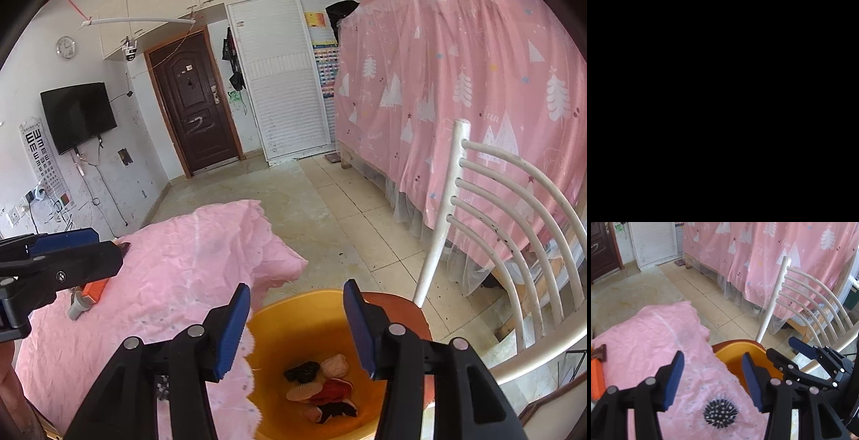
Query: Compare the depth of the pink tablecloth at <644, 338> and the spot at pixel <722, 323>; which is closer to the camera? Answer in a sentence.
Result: The pink tablecloth at <644, 338> is the nearer one.
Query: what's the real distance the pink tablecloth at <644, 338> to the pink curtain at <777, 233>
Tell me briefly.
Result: About 1171mm.
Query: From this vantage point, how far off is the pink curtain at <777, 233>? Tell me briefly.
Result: Roughly 850mm from the viewpoint.
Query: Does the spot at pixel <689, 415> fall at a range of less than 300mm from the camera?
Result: yes
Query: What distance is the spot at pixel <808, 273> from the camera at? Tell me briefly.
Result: Approximately 834mm.
